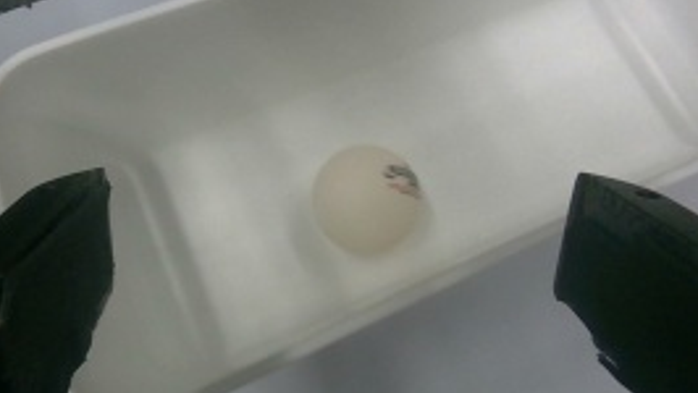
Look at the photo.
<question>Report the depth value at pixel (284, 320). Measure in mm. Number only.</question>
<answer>224</answer>
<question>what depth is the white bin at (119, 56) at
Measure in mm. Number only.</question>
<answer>156</answer>
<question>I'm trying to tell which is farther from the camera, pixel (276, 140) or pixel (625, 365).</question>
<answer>pixel (276, 140)</answer>
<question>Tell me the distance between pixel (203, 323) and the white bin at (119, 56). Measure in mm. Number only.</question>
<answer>110</answer>
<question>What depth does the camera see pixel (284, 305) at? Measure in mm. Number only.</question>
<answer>225</answer>
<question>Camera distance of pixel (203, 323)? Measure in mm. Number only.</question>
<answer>219</answer>
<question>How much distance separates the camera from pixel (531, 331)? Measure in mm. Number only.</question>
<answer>237</answer>
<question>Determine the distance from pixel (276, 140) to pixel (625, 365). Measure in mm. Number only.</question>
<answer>174</answer>
